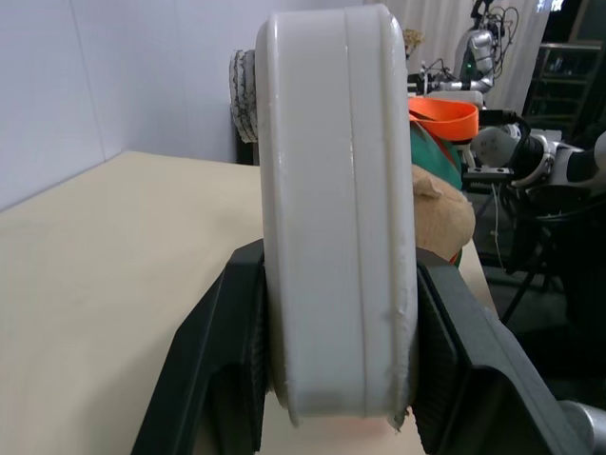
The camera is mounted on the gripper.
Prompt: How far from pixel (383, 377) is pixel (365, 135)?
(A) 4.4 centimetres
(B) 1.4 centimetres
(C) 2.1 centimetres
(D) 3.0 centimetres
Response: (A) 4.4 centimetres

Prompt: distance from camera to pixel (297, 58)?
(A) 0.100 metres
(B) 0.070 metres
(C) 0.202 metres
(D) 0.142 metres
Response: (B) 0.070 metres

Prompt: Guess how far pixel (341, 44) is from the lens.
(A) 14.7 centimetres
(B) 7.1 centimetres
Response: (B) 7.1 centimetres

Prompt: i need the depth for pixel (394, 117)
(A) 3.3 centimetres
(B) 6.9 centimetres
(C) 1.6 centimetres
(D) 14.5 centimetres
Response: (B) 6.9 centimetres

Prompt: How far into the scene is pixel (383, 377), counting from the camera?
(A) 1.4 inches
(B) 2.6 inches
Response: (B) 2.6 inches

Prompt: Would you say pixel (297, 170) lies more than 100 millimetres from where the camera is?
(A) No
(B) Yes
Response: (A) No

